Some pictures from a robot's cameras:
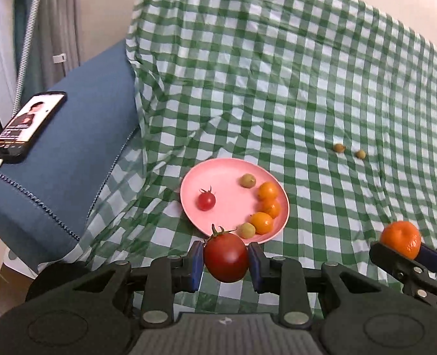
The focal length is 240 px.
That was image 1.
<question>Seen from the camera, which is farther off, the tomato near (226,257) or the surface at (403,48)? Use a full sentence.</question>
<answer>Checking the tomato near (226,257) against the surface at (403,48), the farther from the camera turns out to be the surface at (403,48).</answer>
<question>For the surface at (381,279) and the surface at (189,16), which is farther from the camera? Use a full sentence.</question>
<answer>Ranking the surface at (381,279) and the surface at (189,16) by depth, the farther comes out as the surface at (189,16).</answer>
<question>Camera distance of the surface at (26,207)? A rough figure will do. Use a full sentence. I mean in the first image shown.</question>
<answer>In camera coordinates, the surface at (26,207) has a depth of 8 inches.</answer>
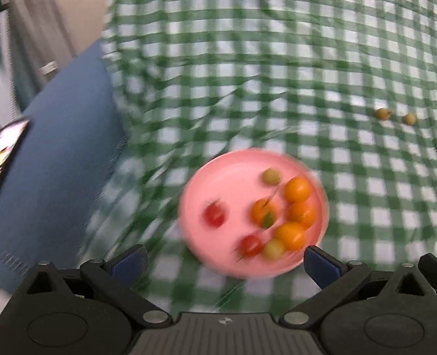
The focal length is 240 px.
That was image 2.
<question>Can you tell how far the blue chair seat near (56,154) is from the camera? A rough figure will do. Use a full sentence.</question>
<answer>From the look of it, the blue chair seat near (56,154) is 10 inches from the camera.</answer>
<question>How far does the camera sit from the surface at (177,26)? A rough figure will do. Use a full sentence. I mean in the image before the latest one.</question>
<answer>The surface at (177,26) sits 22 inches from the camera.</answer>
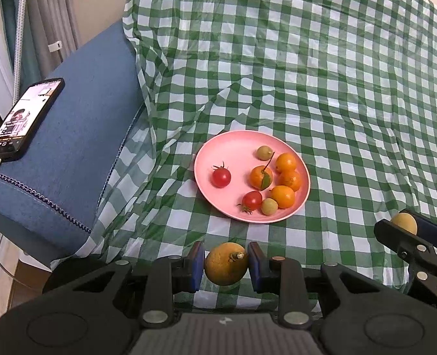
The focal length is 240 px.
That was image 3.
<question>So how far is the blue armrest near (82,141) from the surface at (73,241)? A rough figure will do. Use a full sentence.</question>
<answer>Taking depth into account, the blue armrest near (82,141) and the surface at (73,241) are 5 inches apart.</answer>
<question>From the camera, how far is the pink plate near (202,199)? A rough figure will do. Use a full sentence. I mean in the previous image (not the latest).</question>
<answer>The depth at the pink plate near (202,199) is 13 inches.</answer>
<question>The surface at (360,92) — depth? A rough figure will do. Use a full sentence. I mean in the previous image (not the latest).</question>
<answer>The surface at (360,92) lies at roughly 18 inches from the camera.</answer>
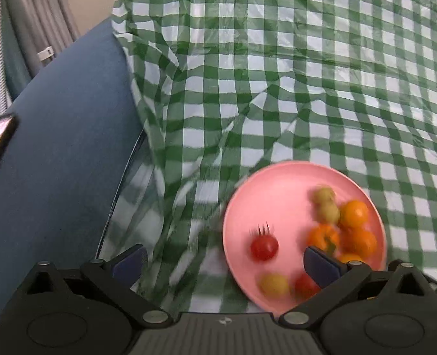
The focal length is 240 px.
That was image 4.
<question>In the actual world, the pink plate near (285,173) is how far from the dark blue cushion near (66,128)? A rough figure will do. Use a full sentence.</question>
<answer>As the crow flies, the pink plate near (285,173) to the dark blue cushion near (66,128) is 10 inches.</answer>
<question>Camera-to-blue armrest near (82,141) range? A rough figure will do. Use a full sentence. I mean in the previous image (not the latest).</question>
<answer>The image puts the blue armrest near (82,141) at a depth of 11 inches.</answer>
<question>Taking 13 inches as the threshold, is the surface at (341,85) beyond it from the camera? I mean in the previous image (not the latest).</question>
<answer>Yes</answer>
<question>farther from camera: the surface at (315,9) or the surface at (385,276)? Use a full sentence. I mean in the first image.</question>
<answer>Checking the surface at (315,9) against the surface at (385,276), the farther from the camera turns out to be the surface at (315,9).</answer>
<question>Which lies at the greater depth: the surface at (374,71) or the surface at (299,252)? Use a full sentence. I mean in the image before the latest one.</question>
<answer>Seen from the camera, of the surface at (374,71) and the surface at (299,252) the further one is the surface at (374,71).</answer>
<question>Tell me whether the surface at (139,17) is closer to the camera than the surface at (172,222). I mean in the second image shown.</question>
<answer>No</answer>
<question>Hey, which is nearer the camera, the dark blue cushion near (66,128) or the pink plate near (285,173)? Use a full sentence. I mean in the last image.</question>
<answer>Weighing the dark blue cushion near (66,128) against the pink plate near (285,173) for camera distance, the nearer is the dark blue cushion.</answer>
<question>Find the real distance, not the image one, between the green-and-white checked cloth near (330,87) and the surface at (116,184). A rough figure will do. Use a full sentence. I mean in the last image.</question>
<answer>From the green-and-white checked cloth near (330,87) to the surface at (116,184) it is 17 inches.</answer>
